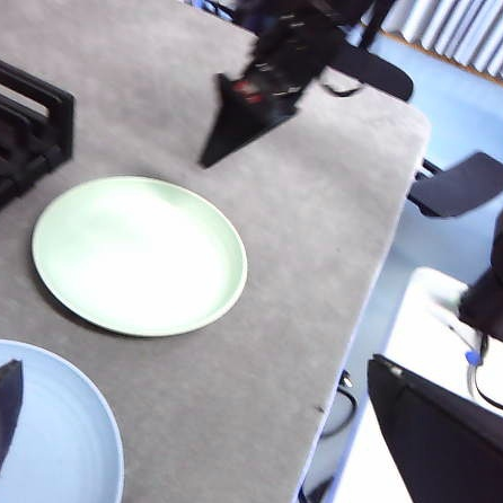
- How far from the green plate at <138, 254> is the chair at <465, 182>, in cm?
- About 111.1 cm apart.
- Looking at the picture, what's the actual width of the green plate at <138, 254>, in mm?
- I'd say 209 mm.
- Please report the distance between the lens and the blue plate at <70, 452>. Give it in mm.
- Depth: 368 mm.
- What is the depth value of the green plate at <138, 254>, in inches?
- The camera is 20.0 in from the green plate at <138, 254>.
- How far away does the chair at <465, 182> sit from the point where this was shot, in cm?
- 130.9 cm, roughly.
